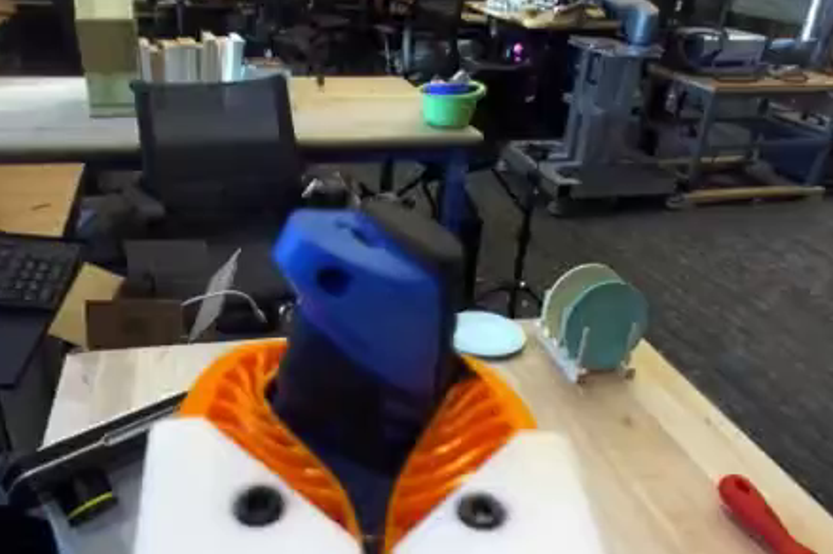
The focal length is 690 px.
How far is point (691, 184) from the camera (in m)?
3.845
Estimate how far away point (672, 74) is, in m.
3.615
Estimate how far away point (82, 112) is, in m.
2.350
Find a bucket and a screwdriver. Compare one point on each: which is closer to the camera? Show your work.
Bucket: pixel (450, 105), depth ≈ 197.7 cm
Screwdriver: pixel (748, 507), depth ≈ 66.0 cm
Depths: 66.0 < 197.7
Closer to the camera: screwdriver
